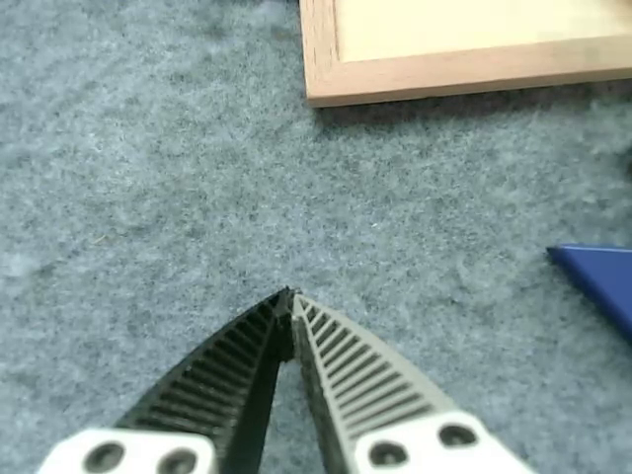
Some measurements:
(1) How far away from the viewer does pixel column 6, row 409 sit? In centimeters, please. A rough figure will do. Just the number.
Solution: 13
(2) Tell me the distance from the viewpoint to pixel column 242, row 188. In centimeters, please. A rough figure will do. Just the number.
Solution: 13
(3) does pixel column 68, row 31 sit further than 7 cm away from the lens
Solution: Yes.
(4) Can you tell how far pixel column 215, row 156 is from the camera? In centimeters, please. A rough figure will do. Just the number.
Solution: 14
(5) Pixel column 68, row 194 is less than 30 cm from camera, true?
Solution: Yes.
